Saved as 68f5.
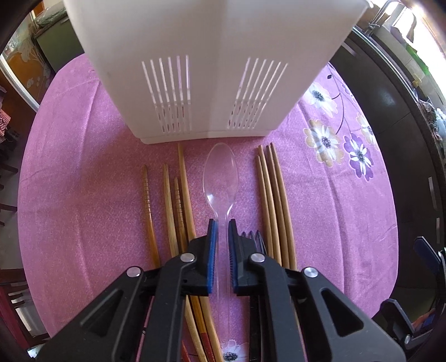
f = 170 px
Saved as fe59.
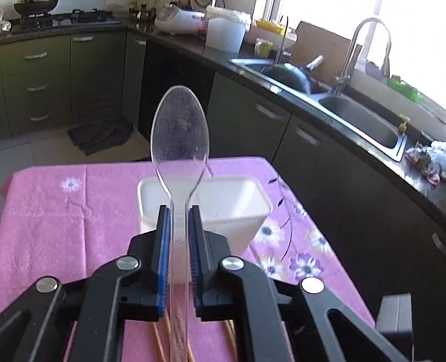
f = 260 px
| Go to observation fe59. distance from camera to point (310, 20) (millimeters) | 1275 |
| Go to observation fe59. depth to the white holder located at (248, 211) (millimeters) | 296 |
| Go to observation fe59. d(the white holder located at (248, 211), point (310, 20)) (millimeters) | 1477 |
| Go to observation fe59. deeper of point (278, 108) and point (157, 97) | point (157, 97) |
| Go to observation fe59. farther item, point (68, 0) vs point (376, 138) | point (68, 0) |
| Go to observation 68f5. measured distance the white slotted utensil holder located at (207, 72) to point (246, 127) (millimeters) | 71 |
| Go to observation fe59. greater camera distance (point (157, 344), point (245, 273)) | point (157, 344) |
